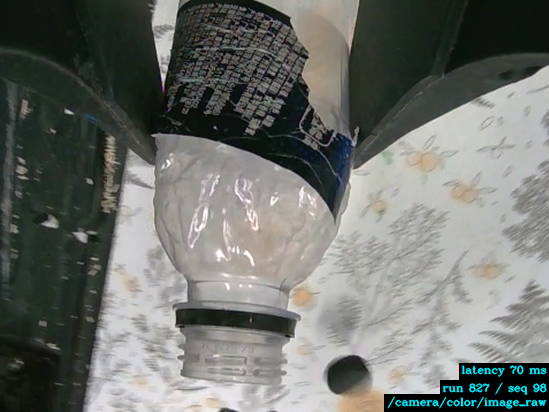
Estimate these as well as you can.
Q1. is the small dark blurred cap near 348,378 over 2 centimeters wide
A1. Yep.

